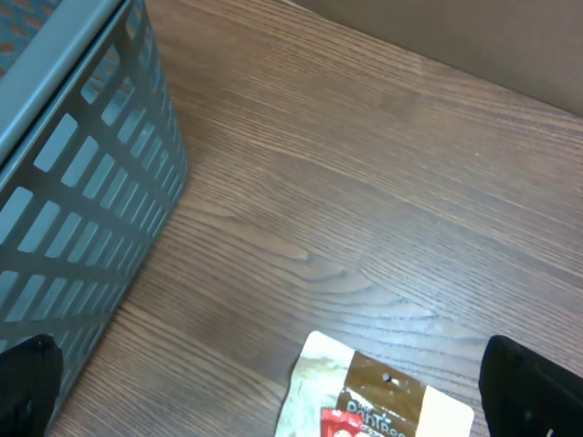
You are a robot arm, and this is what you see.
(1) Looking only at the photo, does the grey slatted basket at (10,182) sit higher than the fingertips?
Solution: yes
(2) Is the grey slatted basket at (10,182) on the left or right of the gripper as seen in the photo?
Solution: left
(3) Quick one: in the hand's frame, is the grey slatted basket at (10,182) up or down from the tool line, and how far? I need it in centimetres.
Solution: up 2.0
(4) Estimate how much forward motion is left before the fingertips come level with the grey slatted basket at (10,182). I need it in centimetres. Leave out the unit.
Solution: 6.8
